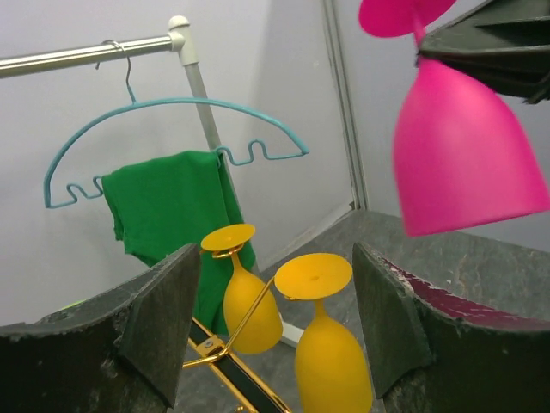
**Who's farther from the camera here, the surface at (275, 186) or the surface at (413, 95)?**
The surface at (275, 186).

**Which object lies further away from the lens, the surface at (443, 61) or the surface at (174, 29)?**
The surface at (174, 29).

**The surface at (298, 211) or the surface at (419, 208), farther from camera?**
The surface at (298, 211).

